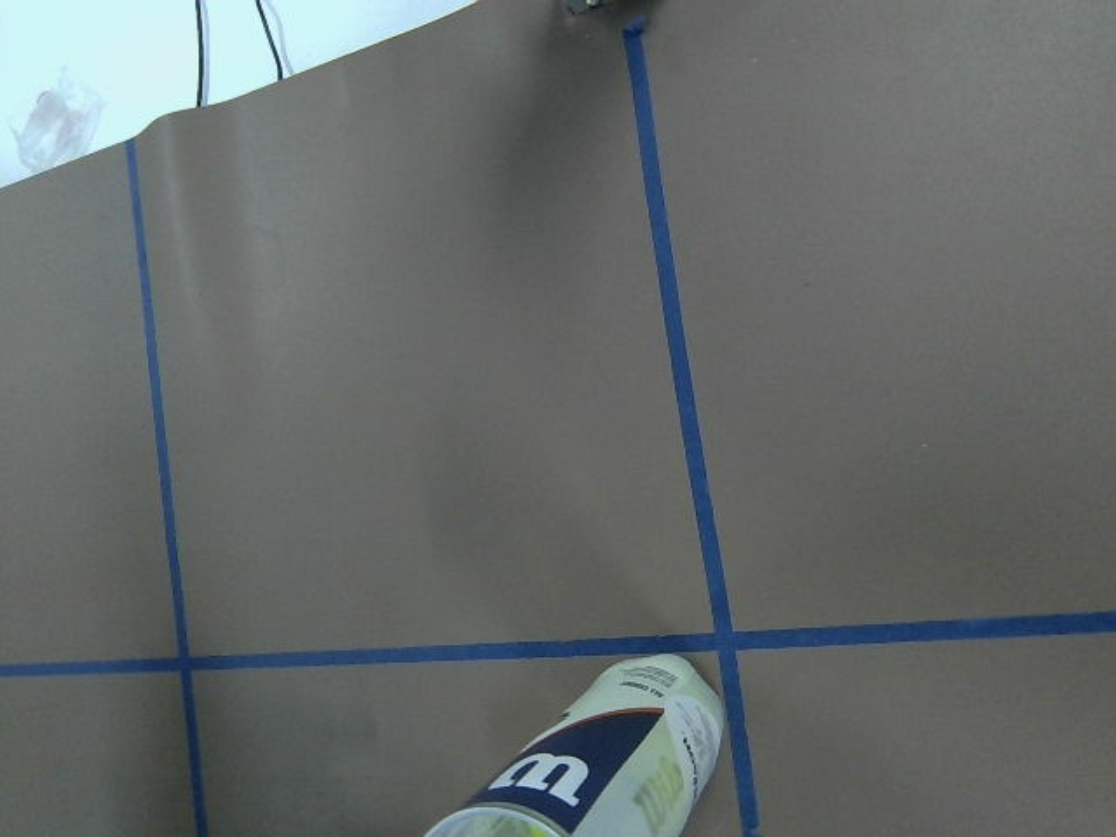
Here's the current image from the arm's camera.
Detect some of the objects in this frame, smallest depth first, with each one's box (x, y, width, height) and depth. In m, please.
1. white and blue canister: [425, 654, 299, 183], 0.329 m
2. clear plastic bag: [10, 70, 95, 103], 0.787 m

